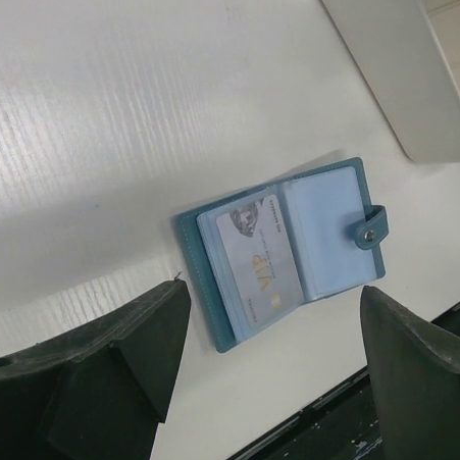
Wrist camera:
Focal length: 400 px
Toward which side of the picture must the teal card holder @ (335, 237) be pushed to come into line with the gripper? Left
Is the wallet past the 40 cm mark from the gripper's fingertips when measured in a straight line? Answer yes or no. No
